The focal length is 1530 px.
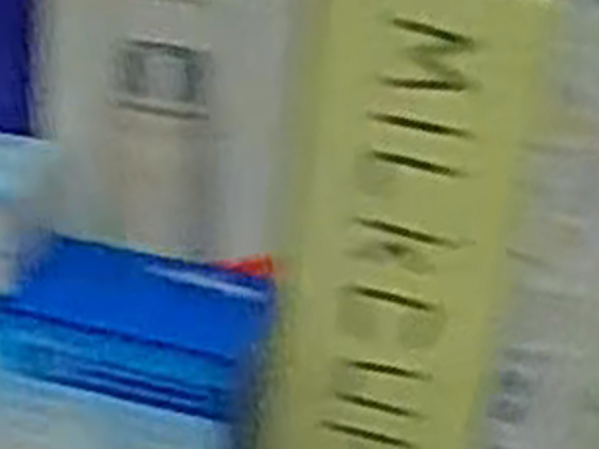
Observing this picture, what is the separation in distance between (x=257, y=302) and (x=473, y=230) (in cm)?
10.2

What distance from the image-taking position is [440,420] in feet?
2.382

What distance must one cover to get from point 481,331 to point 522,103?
0.384 ft

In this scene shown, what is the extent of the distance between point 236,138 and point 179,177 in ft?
0.112

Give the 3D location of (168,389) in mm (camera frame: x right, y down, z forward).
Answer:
(-58, 73, 671)

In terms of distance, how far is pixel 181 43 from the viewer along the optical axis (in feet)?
2.196

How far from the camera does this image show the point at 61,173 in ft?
2.303

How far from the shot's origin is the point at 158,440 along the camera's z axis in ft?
2.239

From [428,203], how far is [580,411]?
0.128 metres

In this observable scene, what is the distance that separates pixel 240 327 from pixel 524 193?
13.6 centimetres

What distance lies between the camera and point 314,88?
2.179ft

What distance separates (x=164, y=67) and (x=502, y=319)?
7.47 inches

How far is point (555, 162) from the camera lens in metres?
0.655

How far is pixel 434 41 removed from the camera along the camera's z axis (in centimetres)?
63.0

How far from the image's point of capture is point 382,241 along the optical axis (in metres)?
0.687

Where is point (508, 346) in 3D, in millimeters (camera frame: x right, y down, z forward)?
(95, 56, 704)

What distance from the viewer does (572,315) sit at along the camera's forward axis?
27.19 inches

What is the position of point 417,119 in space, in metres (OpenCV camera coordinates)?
(0.050, -0.044, 0.654)
